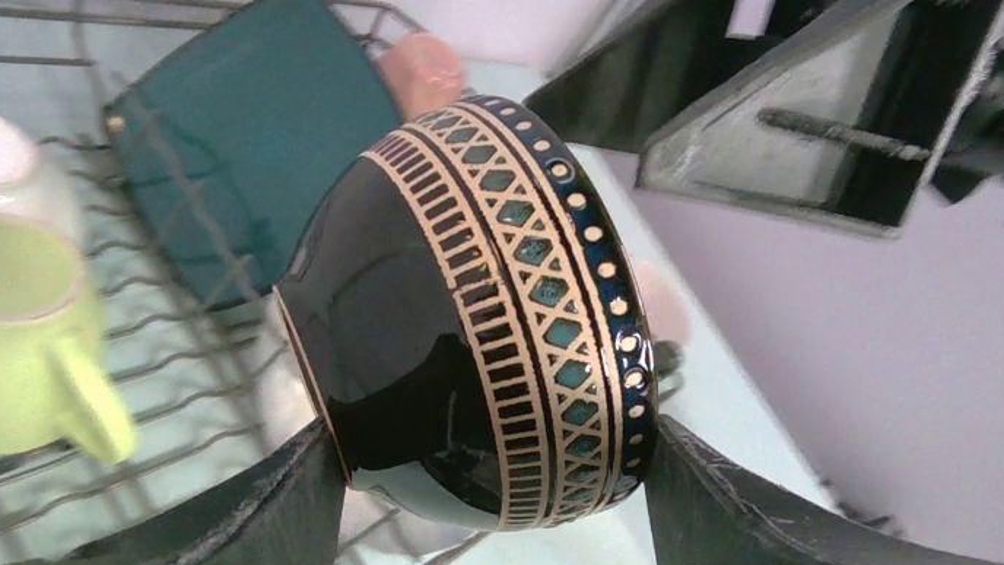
Measuring sideways from the dark teal plate at (264,98), which edge of the frame, left or right, could a ruler reach only in the longest distance?
Right.
If the two vertical halves of the frame changed places, would the yellow-green mug at (3,386) be found to the right of the centre line?
Yes.
